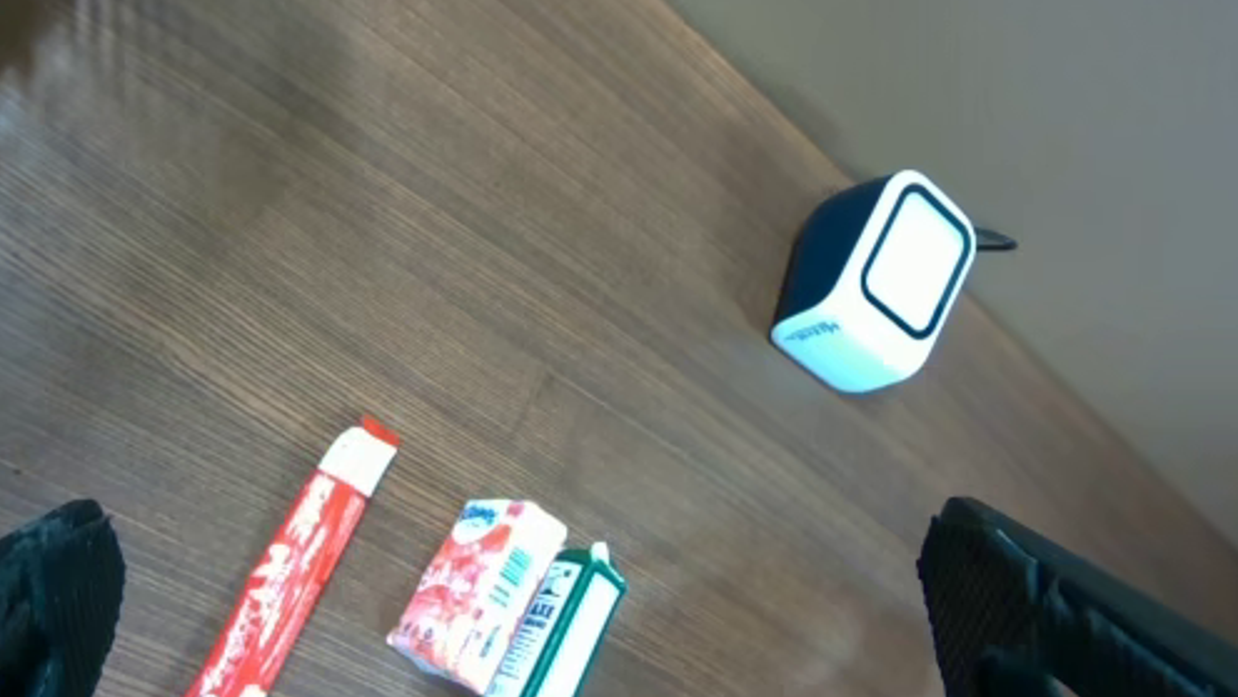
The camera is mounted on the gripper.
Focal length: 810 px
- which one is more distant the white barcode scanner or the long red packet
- the white barcode scanner
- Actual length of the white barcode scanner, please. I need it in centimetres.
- around 14.2 cm
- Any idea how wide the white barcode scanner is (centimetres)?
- around 10.1 cm
